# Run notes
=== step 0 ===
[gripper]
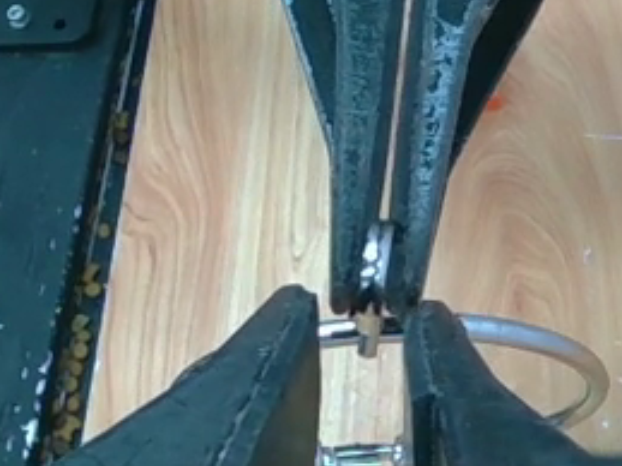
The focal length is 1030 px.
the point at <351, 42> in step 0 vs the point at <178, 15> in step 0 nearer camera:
the point at <351, 42> in step 0
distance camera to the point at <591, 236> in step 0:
40.9 cm
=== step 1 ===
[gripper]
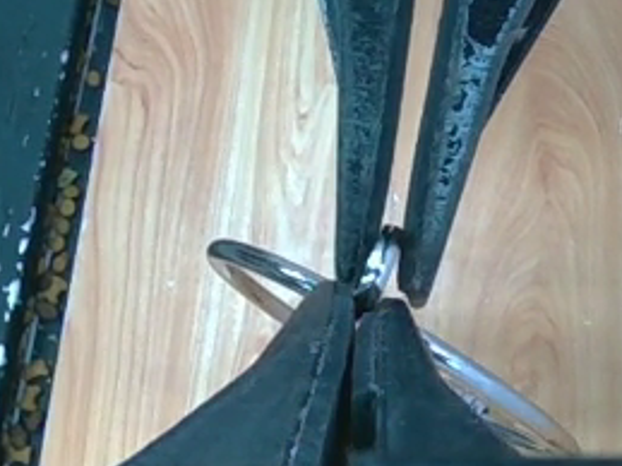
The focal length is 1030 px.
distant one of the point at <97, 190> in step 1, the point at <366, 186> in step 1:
the point at <97, 190> in step 1
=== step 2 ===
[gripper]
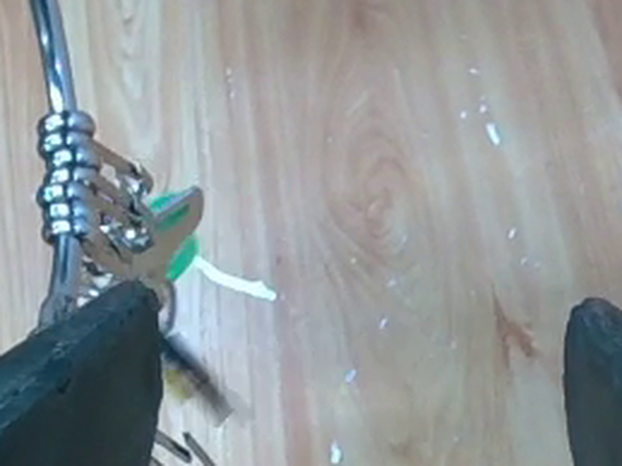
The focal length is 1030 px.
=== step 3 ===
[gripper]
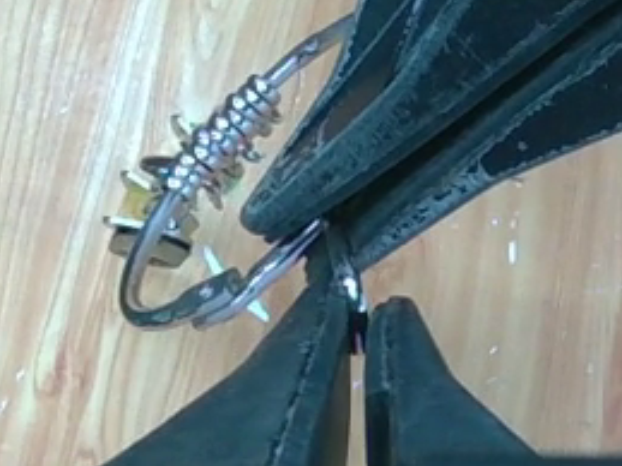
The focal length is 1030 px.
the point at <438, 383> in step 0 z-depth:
10.7 cm
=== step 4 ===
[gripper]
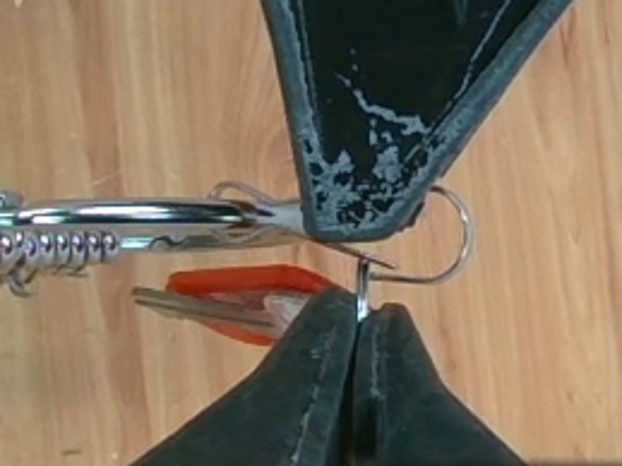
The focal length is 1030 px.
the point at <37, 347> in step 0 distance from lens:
43.8 cm
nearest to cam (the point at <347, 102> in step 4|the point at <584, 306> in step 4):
the point at <347, 102> in step 4
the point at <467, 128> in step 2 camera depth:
37.2 cm
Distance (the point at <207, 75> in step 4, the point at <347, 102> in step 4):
31.2 cm
